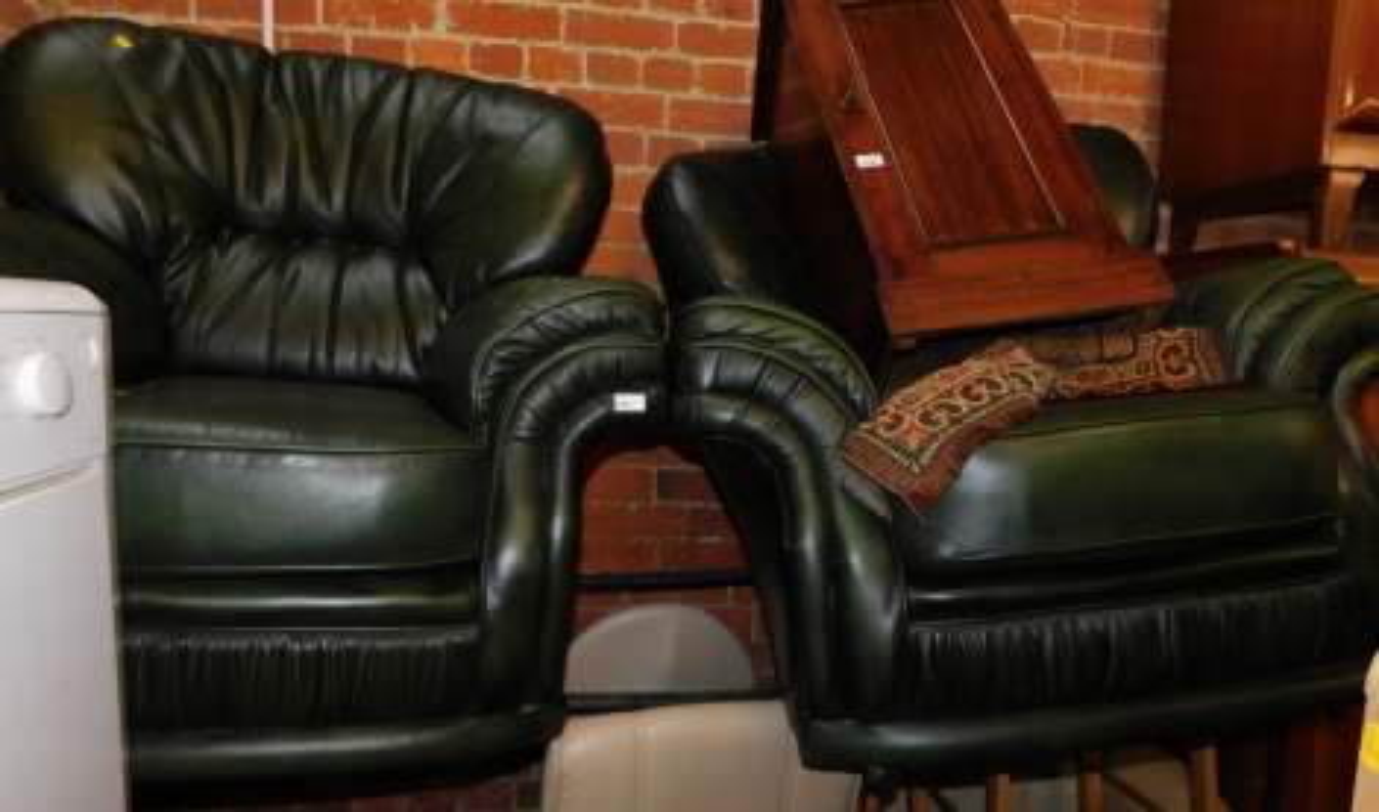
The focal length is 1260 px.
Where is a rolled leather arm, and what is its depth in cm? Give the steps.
Position in the image: (820, 520)
Endpoints: (732, 297), (867, 707)
Apparent size = √((867 − 732)² + (707 − 297)²) = 432 px
Real size ≈ 53.4 cm
Depth = focal length × real size / apparent size = 1260 × 53.4 / 432 = 155.8 cm
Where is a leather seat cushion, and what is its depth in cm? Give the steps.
Position in the image: (1134, 485)
Endpoints: (899, 526), (1333, 449)
Apparent size = √((1333 − 899)² + (526 − 449)²) = 441 px
Real size ≈ 53.0 cm
Depth = focal length × real size / apparent size = 1260 × 53.0 / 441 = 151.4 cm
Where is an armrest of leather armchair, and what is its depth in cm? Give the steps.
Position in the image: (544, 444)
Endpoints: (511, 707), (564, 279)
Apparent size = √((564 − 511)² + (707 − 279)²) = 431 px
Real size ≈ 52.4 cm
Depth = focal length × real size / apparent size = 1260 × 52.4 / 431 = 153.2 cm
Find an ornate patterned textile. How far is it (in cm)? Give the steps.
Position in the image: (1010, 400)
Endpoints: (834, 464), (1219, 329)
Apparent size = √((1219 − 834)² + (464 − 329)²) = 408 px
Real size ≈ 50.3 cm
Depth = focal length × real size / apparent size = 1260 × 50.3 / 408 = 155.3 cm
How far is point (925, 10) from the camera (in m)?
2.10
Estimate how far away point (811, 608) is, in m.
1.52
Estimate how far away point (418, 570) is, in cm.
145.2
